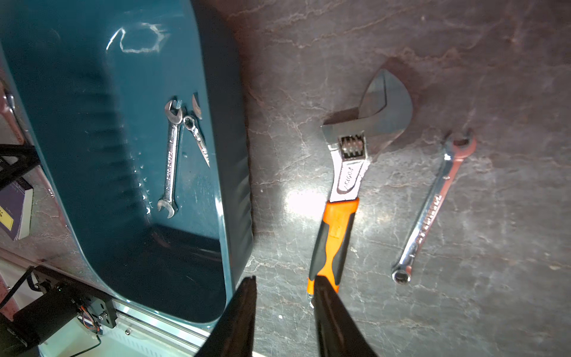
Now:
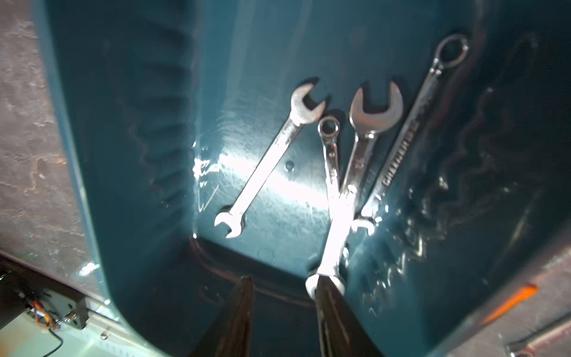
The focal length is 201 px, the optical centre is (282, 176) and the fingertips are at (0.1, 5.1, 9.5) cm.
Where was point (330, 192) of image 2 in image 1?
[209, 166]
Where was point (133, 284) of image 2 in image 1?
[106, 260]
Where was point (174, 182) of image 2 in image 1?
[124, 184]
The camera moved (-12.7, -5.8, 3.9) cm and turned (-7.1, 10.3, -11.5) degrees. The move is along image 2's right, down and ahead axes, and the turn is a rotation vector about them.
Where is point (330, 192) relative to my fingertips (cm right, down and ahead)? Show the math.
In image 1: (209, 166)
Lens distortion: small
With the camera's turn undone = (209, 166) rotated by (7.1, -10.3, 11.5) degrees = (170, 119)
Disparity in x = 170 - 330 = -160 px
Pixels from centre = 170 - 282 = -112 px
Depth = (focal length * move right - pixels from centre * move ahead) / disparity = (201 * (-12.7) - (-112) * 3.9) / (-160) = (-2552.7 - (-436.8)) / (-160) = -2115.9 / (-160) = 13.2 cm
Right of the camera = (x - centre x) * depth / focal length = (330 - 282) * 13.2 / 201 = 3.2 cm
Down from the camera = (y - centre y) * depth / focal length = (192 - 176) * 13.2 / 201 = 1.1 cm
Offset = (right, down, depth) - fingertips = (3.2, 1.1, 13.2) - (0.1, 5.1, 9.5) = (3.1, -4.0, 3.7) cm
Between the fingers? no
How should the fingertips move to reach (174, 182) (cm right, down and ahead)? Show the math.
In image 1: (124, 184)
Lens distortion: small
With the camera's turn undone = (124, 184) rotated by (7.1, -10.3, 11.5) degrees = (57, 116)
Disparity in x = 57 - 174 = -117 px
Pixels from centre = 57 - 282 = -225 px
Depth = (focal length * move right - pixels from centre * move ahead) / disparity = (201 * (-12.7) - (-225) * 3.9) / (-117) = (-2552.7 - (-877.5)) / (-117) = -1675.2 / (-117) = 14.3 cm
Right of the camera = (x - centre x) * depth / focal length = (174 - 282) * 14.3 / 201 = -7.7 cm
Down from the camera = (y - centre y) * depth / focal length = (182 - 176) * 14.3 / 201 = 0.4 cm
Offset = (right, down, depth) - fingertips = (-7.7, 0.4, 14.3) - (0.1, 5.1, 9.5) = (-7.8, -4.7, 4.8) cm
Between the fingers? no
